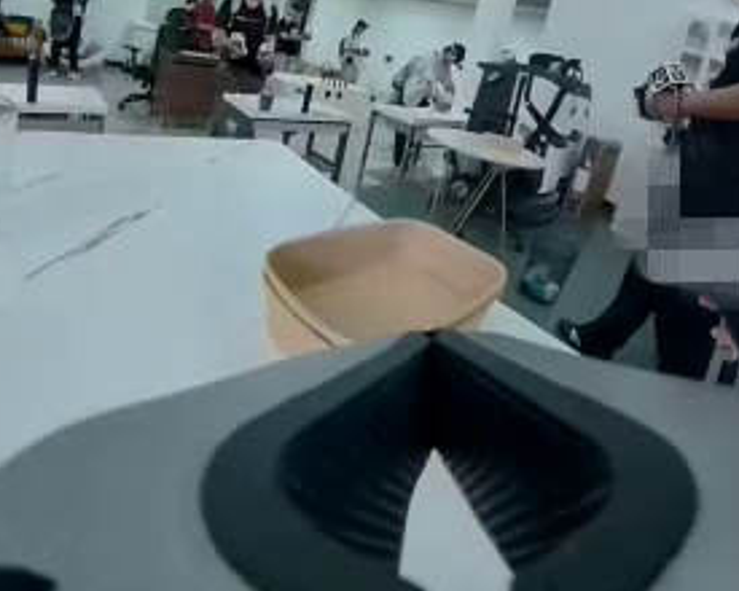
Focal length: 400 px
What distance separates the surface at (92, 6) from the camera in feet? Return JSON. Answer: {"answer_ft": 12.7}
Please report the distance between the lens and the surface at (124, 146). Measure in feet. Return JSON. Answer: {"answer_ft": 1.5}
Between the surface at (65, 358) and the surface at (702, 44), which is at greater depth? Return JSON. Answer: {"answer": "surface at (702, 44)"}
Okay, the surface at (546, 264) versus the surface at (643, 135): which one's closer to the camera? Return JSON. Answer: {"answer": "surface at (546, 264)"}
